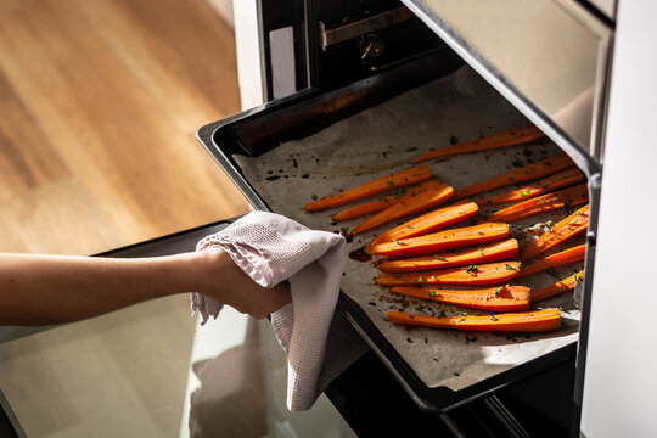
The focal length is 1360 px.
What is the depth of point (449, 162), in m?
1.50
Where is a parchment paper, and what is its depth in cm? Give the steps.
Position in the image: (388, 155)
Edge pixels: (359, 113), (510, 366)
Span in the image = sqrt((510 - 359)^2 + (366 - 113)^2) = 295 px
True span: about 32.3 cm
Depth = focal length * true span / span in the image = 1360 * 32.3 / 295 = 148.9 cm
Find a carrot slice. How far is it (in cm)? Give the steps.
Position in the image: (486, 321)
Edge pixels: (388, 320), (560, 321)
Span in the image = sqrt((560 - 388)^2 + (321 - 320)^2) = 172 px
True span: about 16.0 cm
Depth = focal length * true span / span in the image = 1360 * 16.0 / 172 = 126.5 cm
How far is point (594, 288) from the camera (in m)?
1.06
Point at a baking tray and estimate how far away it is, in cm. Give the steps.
Position in the image: (319, 118)
Edge pixels: (290, 96), (483, 396)
Span in the image = sqrt((483 - 290)^2 + (396 - 96)^2) = 357 px
True span: about 38.8 cm
Depth = focal length * true span / span in the image = 1360 * 38.8 / 357 = 147.8 cm
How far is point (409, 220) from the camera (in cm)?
144.1
